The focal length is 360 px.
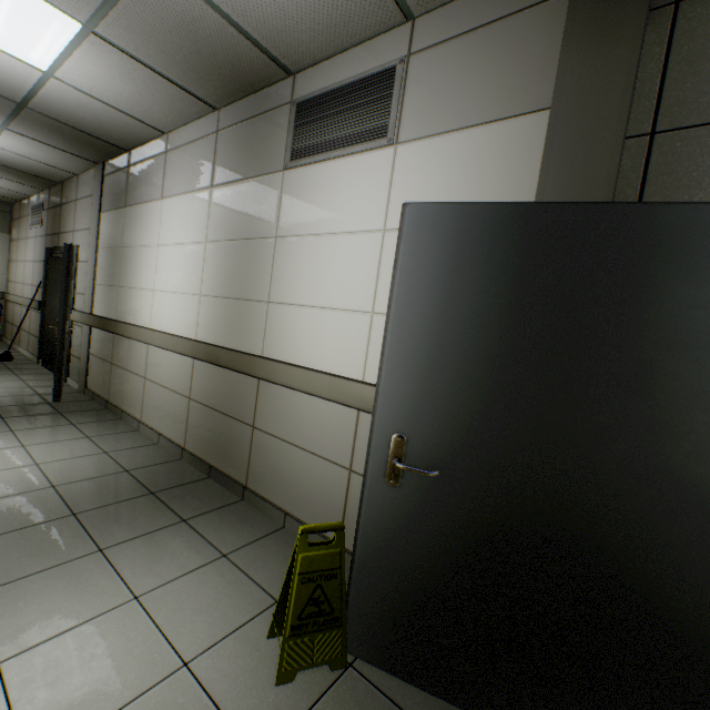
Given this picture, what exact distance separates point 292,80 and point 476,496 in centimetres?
306

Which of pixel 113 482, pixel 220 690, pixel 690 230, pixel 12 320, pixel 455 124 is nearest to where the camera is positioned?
pixel 690 230

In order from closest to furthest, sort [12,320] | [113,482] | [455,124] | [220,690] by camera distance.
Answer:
[220,690] < [455,124] < [113,482] < [12,320]

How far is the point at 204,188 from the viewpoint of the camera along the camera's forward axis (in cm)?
337

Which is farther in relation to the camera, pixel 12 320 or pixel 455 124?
pixel 12 320

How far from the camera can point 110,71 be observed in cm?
289

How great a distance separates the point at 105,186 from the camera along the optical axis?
4918 millimetres

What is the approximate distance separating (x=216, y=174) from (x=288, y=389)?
2159 mm

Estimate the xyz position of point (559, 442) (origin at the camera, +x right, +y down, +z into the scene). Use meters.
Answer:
(0.75, 0.32, 1.30)

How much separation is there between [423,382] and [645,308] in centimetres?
79

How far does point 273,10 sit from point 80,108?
2.71 metres

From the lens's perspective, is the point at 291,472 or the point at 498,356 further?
the point at 291,472

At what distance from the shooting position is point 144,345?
407 cm

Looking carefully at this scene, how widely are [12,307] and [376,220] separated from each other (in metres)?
10.3

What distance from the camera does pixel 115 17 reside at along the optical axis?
231 centimetres

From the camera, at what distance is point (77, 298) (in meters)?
5.56

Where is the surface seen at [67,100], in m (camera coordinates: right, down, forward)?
(-2.78, -2.46, 3.42)

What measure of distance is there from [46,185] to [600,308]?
8841 millimetres

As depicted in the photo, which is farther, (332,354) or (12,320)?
(12,320)

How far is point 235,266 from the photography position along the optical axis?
120 inches

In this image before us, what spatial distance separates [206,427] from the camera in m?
3.26

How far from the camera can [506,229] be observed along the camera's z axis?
1346 millimetres

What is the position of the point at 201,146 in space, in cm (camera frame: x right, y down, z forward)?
(-148, -201, 343)
